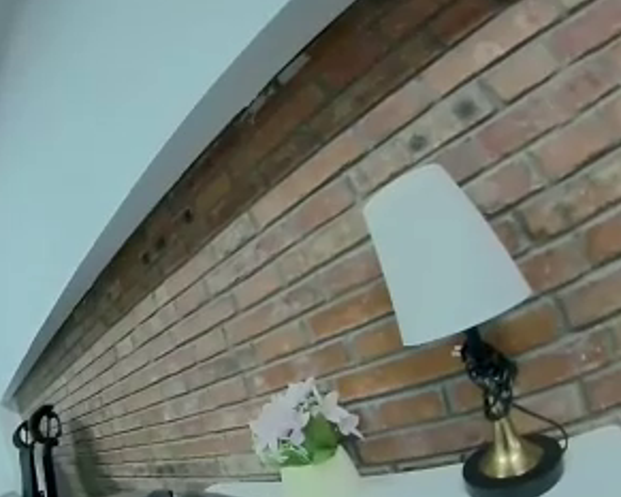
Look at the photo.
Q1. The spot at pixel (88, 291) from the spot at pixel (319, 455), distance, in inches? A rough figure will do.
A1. I get 38 inches.

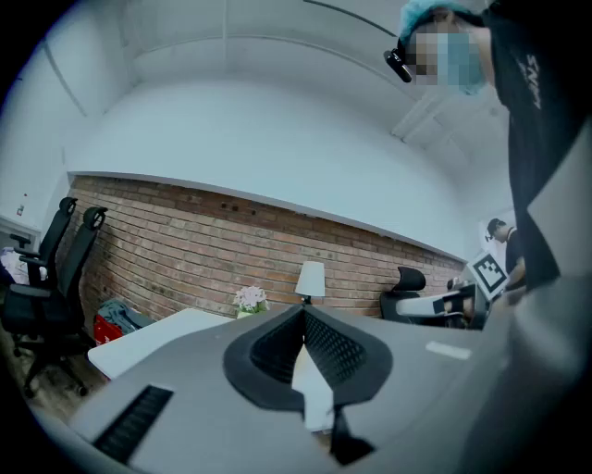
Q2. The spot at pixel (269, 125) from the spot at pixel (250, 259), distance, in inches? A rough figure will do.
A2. I get 39 inches.

